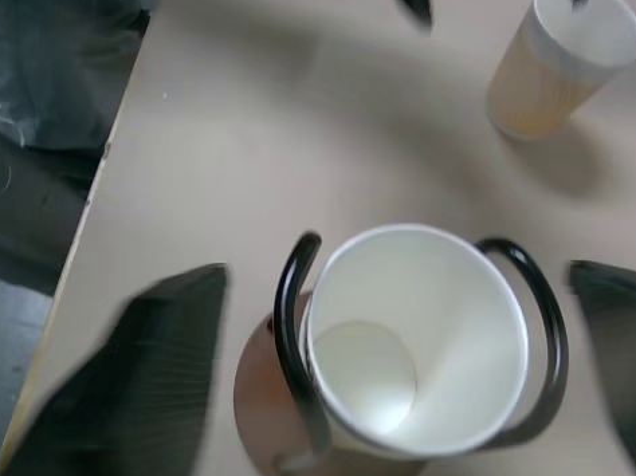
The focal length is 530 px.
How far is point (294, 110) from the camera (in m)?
0.33
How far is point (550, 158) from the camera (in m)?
0.37
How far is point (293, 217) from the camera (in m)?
0.30
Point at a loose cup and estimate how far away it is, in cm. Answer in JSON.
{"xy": [569, 69], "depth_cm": 30.4}
